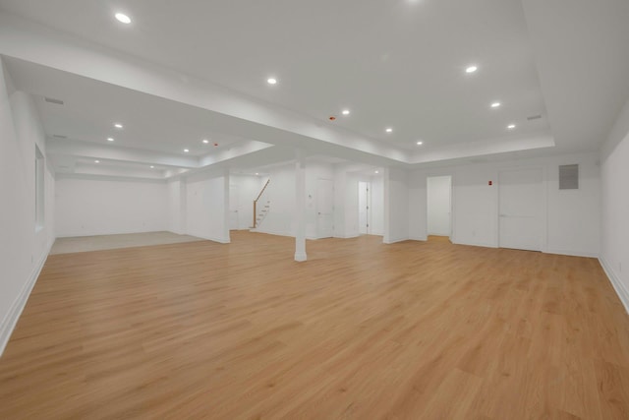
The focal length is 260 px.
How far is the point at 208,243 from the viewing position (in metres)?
9.32

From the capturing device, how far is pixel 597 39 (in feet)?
7.36

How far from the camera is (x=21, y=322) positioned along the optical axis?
288cm

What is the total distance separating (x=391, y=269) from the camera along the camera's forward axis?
5.32 metres

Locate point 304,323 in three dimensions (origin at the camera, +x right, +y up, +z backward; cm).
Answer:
(-11, -125, -285)

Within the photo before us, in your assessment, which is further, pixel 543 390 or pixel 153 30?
pixel 153 30

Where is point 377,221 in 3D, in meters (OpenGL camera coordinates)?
(2.89, -0.54, -11.75)

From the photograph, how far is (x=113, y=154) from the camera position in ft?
26.1

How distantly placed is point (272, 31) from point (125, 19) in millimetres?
1441

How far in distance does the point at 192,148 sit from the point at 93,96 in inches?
187

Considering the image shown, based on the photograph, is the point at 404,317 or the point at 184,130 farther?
the point at 184,130

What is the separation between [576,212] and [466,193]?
2.69 m

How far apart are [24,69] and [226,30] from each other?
7.04ft

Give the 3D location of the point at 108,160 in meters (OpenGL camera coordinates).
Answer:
(-6.82, 1.63, -8.55)

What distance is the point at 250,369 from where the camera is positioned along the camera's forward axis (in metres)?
2.01

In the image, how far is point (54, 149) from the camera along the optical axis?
7.02 m

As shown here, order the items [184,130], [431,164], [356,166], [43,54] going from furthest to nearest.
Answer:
[356,166], [431,164], [184,130], [43,54]

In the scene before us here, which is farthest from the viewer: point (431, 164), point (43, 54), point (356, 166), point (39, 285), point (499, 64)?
point (356, 166)

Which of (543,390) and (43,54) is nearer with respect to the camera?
(543,390)

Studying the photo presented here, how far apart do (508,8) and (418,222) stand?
8.11 metres

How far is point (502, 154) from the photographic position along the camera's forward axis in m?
6.85

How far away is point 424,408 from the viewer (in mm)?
1621

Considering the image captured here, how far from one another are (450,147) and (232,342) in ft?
25.0
